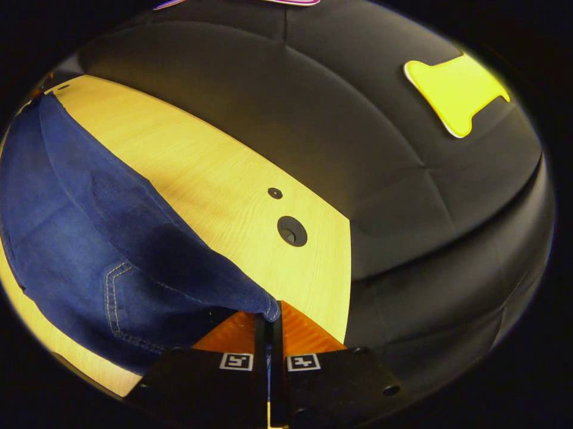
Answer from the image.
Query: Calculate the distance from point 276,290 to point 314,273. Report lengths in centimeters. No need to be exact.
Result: 7cm
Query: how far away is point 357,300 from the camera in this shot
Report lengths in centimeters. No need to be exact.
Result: 48cm
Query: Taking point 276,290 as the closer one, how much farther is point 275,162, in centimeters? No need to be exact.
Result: 17cm
